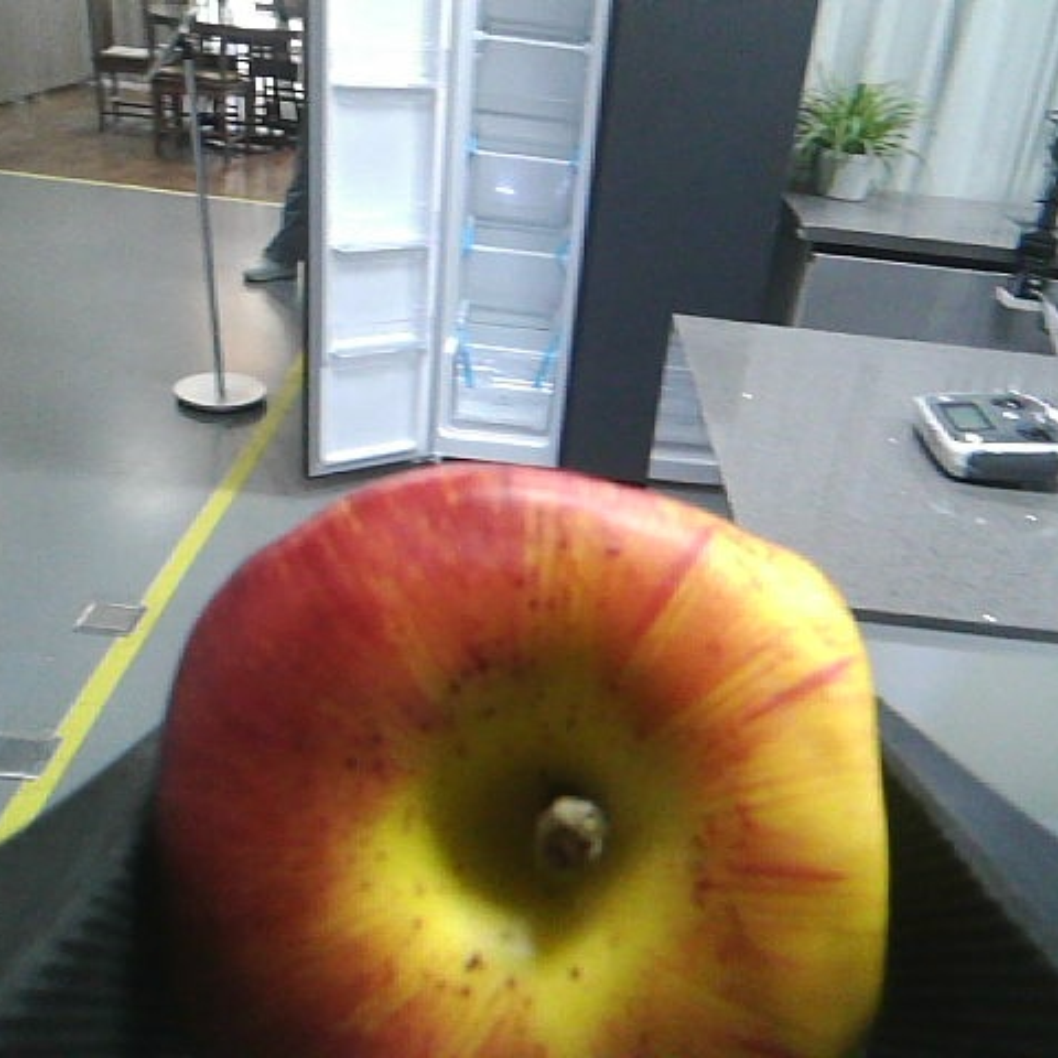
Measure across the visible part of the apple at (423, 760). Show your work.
Physical size ≈ 6.0 cm
Edge pixels: (162, 760), (878, 760)
Apparent size = 878 - 162 = 716 px
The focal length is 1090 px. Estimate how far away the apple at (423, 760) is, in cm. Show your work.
Depth = focal length × physical size / apparent size = 1090 × 6.0 / 716 = 9.1 cm
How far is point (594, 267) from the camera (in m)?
2.903
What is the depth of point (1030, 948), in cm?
7.2
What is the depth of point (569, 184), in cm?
334.1
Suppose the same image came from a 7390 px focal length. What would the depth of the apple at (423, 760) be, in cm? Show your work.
Depth = focal length × physical size / apparent size = 7390 × 6.0 / 716 = 61.9 cm
